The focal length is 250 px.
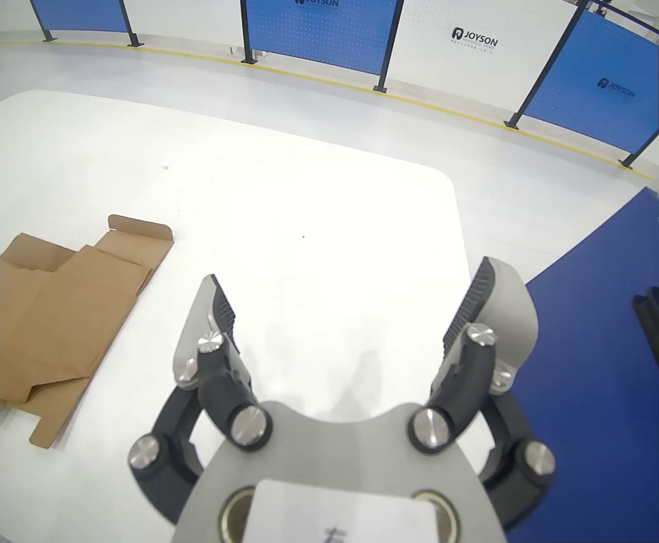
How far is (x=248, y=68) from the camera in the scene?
8.844ft

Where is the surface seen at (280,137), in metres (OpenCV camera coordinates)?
(-0.108, -0.233, 0.475)

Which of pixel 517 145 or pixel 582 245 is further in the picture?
pixel 517 145

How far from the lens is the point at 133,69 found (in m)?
2.31

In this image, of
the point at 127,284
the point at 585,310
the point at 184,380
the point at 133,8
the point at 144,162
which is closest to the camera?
the point at 184,380

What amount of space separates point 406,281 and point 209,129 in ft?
1.50

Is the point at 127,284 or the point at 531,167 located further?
the point at 531,167

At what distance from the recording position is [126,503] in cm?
15.2

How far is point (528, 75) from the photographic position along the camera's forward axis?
7.577ft

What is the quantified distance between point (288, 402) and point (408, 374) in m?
0.12

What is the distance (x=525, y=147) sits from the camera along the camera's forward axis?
2.47 meters

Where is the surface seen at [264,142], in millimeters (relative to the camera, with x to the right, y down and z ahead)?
(-135, -215, 457)

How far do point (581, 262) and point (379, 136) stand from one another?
2093mm

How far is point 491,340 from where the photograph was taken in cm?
7.8

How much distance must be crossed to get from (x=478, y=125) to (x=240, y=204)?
10.223 ft

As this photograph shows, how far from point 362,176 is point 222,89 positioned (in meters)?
2.62

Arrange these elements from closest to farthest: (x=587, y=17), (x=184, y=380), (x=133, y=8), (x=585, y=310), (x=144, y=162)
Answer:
(x=184, y=380), (x=585, y=310), (x=144, y=162), (x=587, y=17), (x=133, y=8)

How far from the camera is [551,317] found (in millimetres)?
350

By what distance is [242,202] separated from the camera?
1.162 feet

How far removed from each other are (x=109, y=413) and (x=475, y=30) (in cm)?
335.8

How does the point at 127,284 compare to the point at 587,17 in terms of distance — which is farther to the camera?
the point at 587,17

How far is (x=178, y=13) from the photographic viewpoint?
2460 mm

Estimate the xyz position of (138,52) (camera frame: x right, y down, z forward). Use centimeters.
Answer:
(-233.5, -239.9, 261.5)
